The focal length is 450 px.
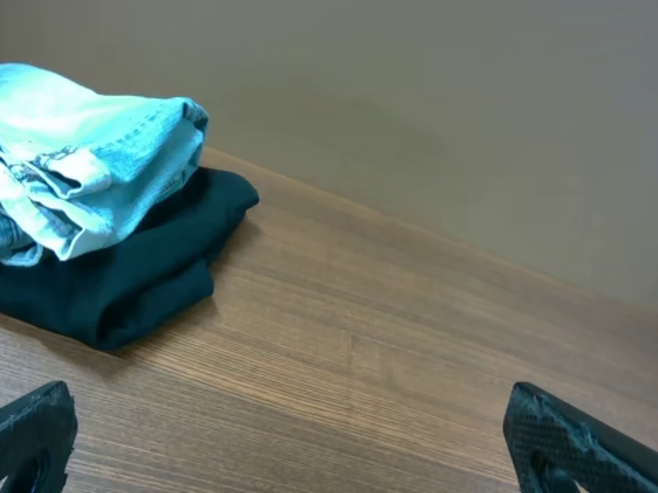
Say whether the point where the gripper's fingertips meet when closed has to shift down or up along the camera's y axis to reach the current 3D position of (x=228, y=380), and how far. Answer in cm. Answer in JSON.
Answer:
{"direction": "down", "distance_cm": 5.8}

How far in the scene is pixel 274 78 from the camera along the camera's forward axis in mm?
551

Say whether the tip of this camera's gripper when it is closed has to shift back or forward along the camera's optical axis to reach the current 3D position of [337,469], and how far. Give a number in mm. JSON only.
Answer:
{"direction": "forward", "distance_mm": 185}

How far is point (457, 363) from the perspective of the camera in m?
0.420

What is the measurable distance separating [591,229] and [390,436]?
48.7 cm

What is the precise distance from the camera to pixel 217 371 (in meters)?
0.302

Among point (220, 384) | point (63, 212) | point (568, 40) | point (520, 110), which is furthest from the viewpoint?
point (520, 110)

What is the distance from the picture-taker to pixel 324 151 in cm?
59.9

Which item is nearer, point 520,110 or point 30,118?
point 30,118

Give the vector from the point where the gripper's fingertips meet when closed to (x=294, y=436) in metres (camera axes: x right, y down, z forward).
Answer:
(-0.014, 0.089, 0.191)

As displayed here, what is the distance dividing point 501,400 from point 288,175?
0.380 m

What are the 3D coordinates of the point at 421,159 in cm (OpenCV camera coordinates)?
(12.1, -11.5, 60.1)

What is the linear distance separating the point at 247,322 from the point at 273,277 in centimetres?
7.0

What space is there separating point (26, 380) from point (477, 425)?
32.5cm

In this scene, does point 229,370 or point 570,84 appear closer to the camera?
point 229,370

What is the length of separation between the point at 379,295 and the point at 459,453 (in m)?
0.172

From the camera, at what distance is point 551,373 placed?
1.551 feet

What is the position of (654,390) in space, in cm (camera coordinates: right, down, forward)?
(36.7, 16.4, 52.7)

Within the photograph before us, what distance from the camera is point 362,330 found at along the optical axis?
40.3 cm

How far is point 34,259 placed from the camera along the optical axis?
261mm

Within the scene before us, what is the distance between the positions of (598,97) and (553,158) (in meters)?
0.083

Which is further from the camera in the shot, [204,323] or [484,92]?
[484,92]

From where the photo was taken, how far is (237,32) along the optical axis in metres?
0.524

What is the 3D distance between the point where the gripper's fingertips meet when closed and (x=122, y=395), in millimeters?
209

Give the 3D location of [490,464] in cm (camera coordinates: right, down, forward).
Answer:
(11.8, 16.1, 33.5)

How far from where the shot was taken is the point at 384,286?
480 mm

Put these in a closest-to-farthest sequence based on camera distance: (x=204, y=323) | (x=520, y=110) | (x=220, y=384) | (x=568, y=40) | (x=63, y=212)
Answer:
(x=63, y=212), (x=220, y=384), (x=204, y=323), (x=568, y=40), (x=520, y=110)
